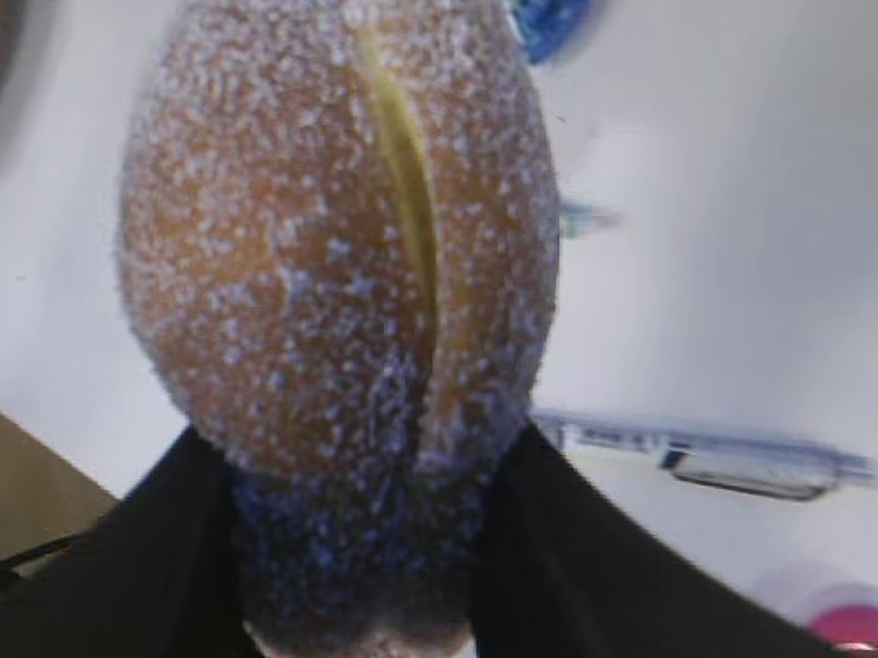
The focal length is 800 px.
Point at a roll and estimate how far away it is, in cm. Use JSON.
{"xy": [339, 228], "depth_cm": 8.3}
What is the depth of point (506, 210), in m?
0.09
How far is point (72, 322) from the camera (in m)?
0.39
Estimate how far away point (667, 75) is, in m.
0.27
